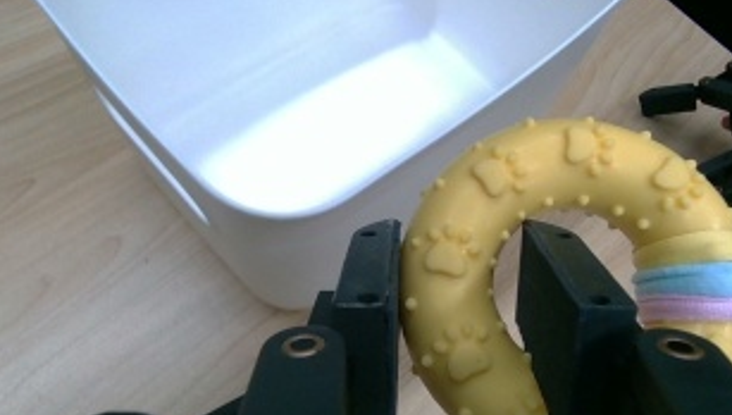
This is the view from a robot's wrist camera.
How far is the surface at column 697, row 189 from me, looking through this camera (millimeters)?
84 mm
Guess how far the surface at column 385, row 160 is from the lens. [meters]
0.361 m
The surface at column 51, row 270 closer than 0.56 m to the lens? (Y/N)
Y
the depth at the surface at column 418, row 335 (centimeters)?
8.8 cm
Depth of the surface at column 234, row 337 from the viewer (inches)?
11.9 in
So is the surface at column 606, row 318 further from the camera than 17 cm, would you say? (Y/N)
N
